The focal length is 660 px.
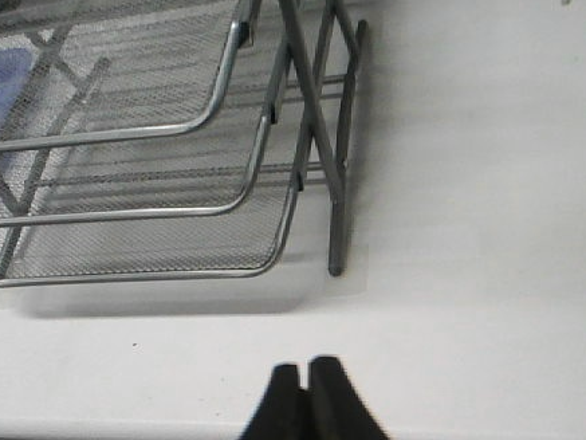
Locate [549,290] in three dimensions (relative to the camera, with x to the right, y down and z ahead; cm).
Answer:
(15.8, 4.3, 40.6)

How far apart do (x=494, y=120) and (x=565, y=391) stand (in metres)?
0.221

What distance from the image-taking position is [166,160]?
0.568m

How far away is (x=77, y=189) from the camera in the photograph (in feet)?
1.898

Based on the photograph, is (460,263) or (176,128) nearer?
(176,128)

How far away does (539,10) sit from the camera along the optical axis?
567 mm

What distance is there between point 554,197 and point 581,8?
20.4cm

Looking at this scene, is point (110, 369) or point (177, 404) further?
point (110, 369)

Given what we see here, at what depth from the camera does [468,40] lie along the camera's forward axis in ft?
1.862

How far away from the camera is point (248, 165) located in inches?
14.95

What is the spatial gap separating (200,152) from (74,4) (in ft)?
0.491

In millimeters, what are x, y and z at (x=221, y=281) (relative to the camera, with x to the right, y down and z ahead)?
(-52, 45, 481)

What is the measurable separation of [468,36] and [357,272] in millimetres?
251

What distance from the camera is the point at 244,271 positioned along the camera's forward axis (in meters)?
0.418

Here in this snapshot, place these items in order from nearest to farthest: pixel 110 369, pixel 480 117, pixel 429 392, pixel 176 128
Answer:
1. pixel 176 128
2. pixel 429 392
3. pixel 110 369
4. pixel 480 117

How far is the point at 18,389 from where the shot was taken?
47.4cm

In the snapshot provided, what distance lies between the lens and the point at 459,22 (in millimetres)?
585

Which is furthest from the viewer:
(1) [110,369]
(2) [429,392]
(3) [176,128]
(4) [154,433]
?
(1) [110,369]

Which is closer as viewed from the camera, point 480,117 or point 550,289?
point 550,289

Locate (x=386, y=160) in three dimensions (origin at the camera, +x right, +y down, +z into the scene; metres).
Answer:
(0.073, -0.046, 0.510)

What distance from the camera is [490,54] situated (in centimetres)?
55.0

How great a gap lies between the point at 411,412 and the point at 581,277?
0.135 meters

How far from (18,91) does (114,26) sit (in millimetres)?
74
